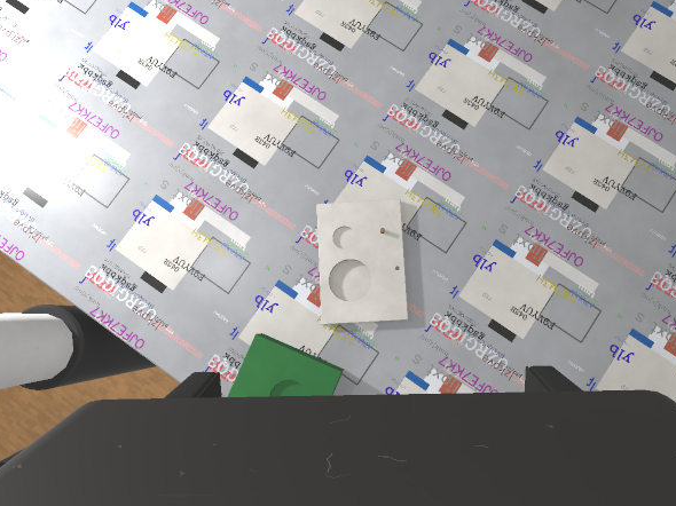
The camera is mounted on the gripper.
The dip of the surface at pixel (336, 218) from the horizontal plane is 0°.
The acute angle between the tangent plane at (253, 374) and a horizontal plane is 0°.
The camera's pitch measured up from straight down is 10°.
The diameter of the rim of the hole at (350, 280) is 0.05 m.
